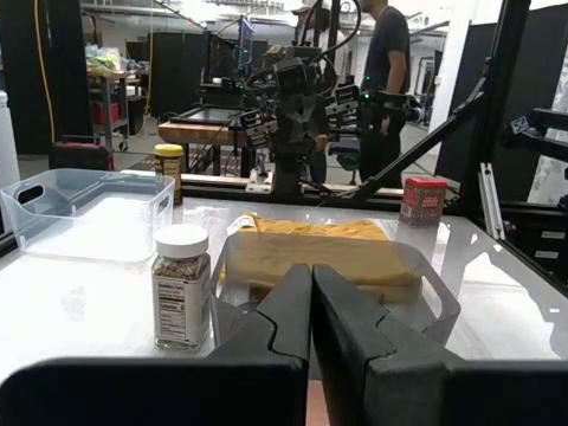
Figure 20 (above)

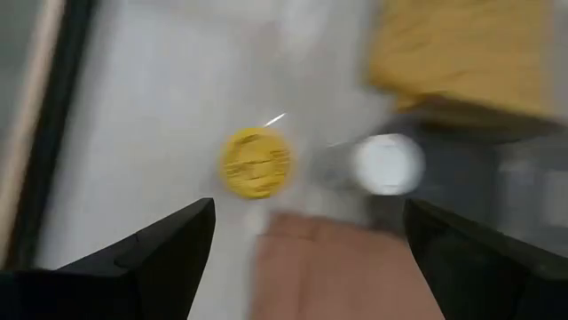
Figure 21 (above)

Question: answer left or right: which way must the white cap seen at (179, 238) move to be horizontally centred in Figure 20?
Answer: Right

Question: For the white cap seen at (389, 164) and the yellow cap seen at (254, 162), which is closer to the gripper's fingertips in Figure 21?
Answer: The yellow cap

